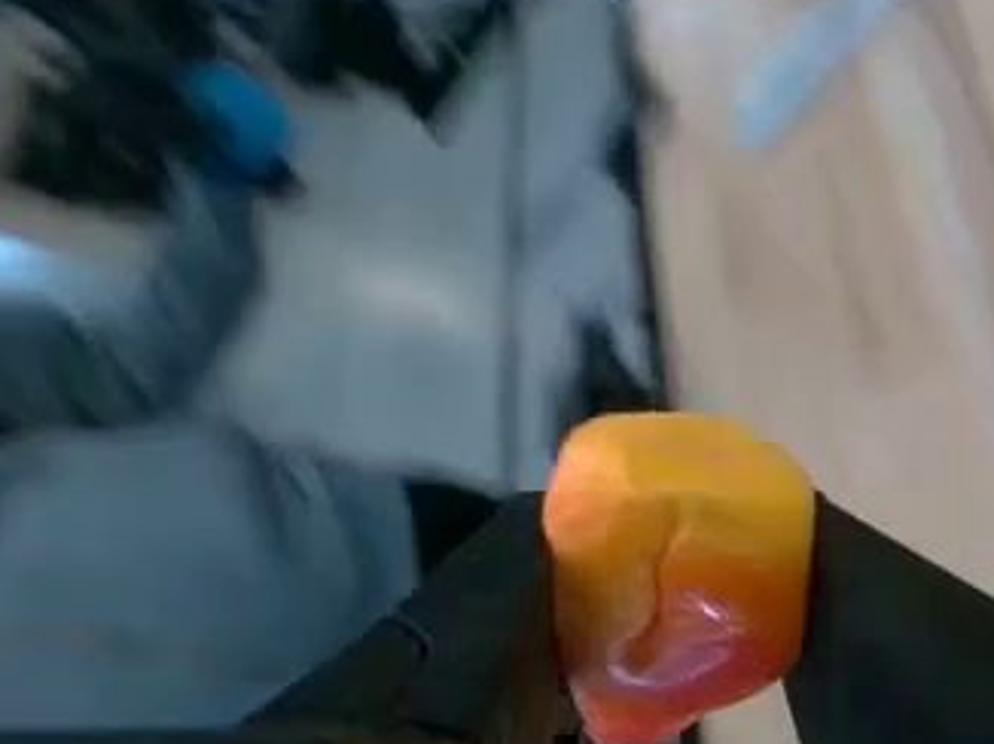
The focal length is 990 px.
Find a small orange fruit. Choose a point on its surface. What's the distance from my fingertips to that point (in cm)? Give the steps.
Where the fingertips would meet: at (657, 529), depth ~ 10.9 cm
Small orange fruit: at (678, 568), depth ~ 9.0 cm
Forward = object depth - fingertip depth = 9.0 - 10.9 = -1.9 cm
Right of the fingertips ~ 0.0 cm
Down from the fingertips ~ 0.0 cm
Straight-line distance = sqrt(forward**2 + right**2 + down**2) = sqrt((-1.9)**2 + 0.0**2 + 0.0**2) = 1.9 cm
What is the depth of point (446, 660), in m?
0.066
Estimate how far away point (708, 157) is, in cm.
47.5
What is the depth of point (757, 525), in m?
0.091
